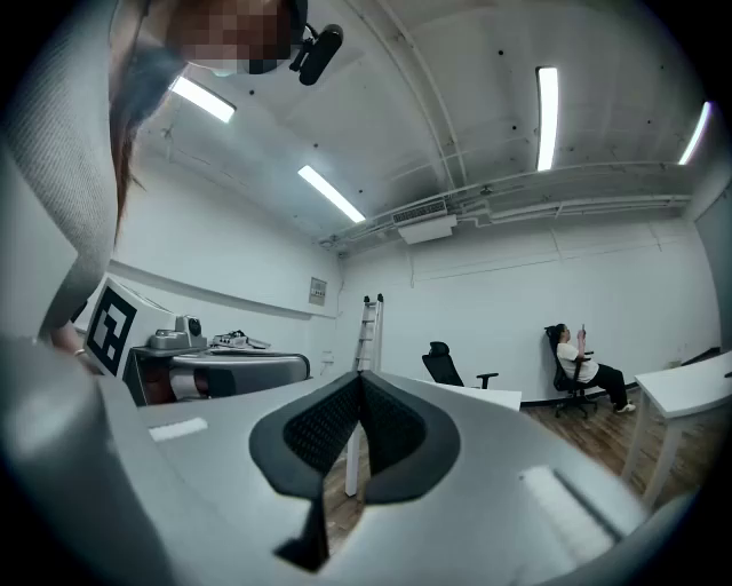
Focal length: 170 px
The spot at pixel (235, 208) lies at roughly 223.1 centimeters from the camera.
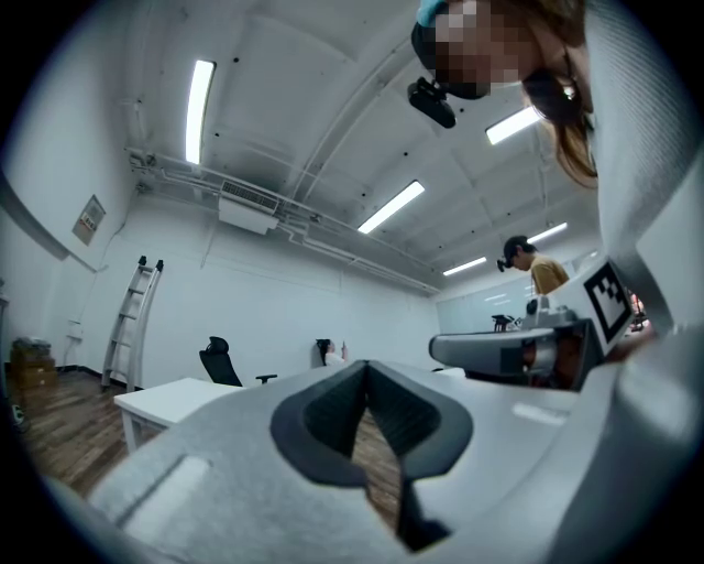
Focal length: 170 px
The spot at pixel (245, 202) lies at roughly 193.7 centimeters from the camera.
